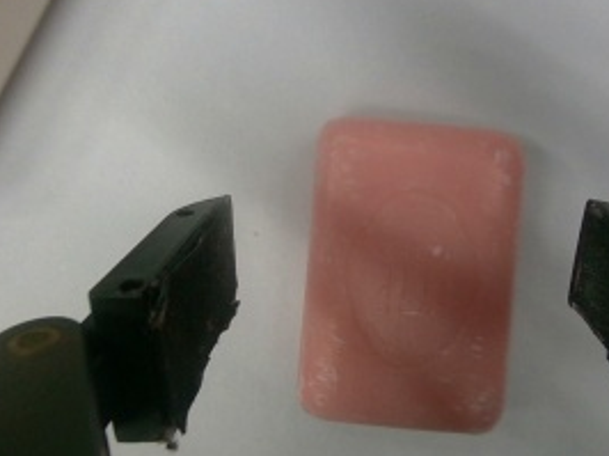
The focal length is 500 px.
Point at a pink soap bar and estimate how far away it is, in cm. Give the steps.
Pixel: (417, 189)
Edge pixels: (398, 424), (423, 125)
Size in pixels = sqrt((423 - 398)^2 + (424 - 125)^2) = 300 px
Real size ≈ 7.3 cm
Depth = focal length * real size / size in pixels = 500 * 7.3 / 300 = 12.2 cm
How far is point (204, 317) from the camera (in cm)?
8.6
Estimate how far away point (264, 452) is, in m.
0.152
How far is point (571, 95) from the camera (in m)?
0.148
